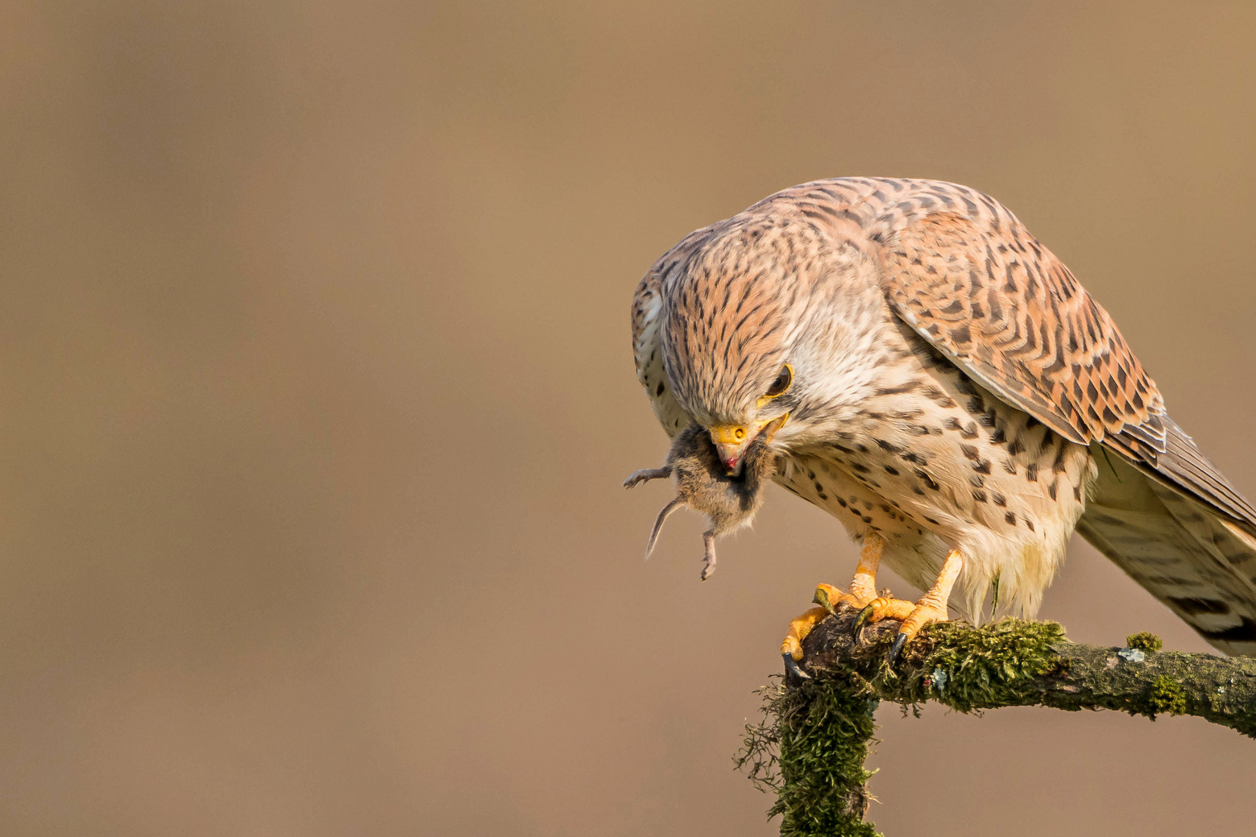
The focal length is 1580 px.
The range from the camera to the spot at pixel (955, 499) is 47 cm.
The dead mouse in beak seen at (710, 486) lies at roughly 44 cm from the camera.
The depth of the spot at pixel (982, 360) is 46 cm.
